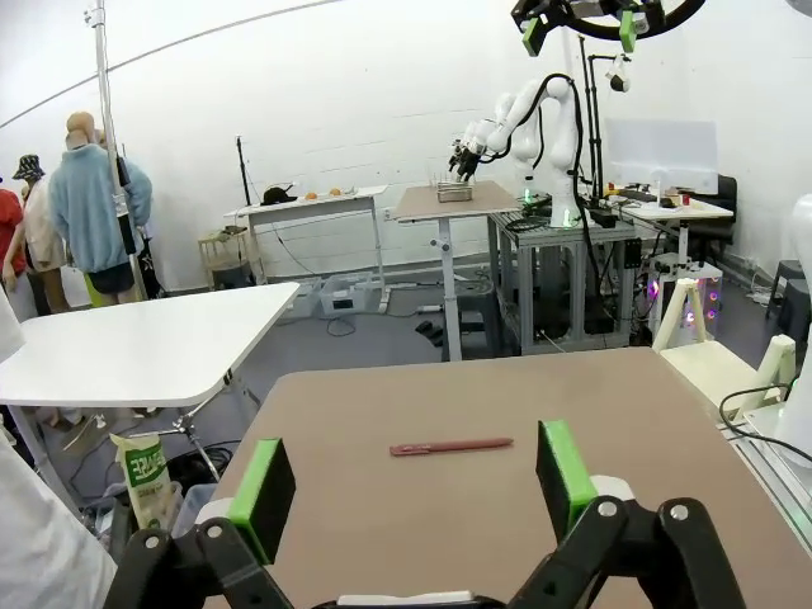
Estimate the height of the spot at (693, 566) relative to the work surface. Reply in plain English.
It's 26.1 centimetres up.
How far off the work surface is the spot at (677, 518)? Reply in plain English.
It's 26.1 centimetres up.
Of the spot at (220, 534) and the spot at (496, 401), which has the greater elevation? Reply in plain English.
It's the spot at (220, 534).
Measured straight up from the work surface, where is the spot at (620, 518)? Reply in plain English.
Its height is 26.2 centimetres.
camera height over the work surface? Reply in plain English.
The camera is at 34.1 centimetres.
